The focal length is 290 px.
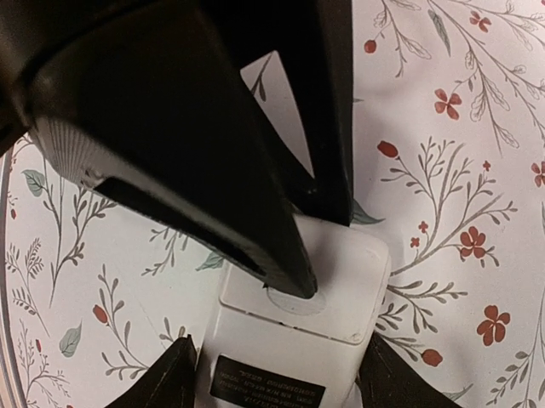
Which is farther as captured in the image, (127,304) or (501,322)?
(127,304)

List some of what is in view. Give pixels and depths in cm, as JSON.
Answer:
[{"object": "battery cover", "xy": [341, 272], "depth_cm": 8.5}, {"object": "black label", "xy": [268, 385], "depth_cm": 8.2}]

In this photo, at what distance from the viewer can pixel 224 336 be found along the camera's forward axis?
87mm

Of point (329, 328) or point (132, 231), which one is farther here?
point (132, 231)

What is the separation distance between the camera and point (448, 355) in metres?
0.09

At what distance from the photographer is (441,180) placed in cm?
9.9

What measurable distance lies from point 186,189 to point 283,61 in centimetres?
4.4

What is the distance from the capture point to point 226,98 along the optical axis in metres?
0.04

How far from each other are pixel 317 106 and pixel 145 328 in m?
0.11

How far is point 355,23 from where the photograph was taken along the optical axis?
0.12m

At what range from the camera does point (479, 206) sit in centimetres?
9.4

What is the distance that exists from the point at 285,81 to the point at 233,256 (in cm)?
7.9

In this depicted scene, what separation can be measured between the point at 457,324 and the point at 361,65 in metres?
0.11

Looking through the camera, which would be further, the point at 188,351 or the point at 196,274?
the point at 196,274

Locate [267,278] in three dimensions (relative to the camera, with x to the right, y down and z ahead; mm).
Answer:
(-2, 20, 76)

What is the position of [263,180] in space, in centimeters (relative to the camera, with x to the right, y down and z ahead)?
(-0.2, -0.4, 4.7)

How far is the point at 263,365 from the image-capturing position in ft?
0.27

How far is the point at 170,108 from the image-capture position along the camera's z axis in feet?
0.10
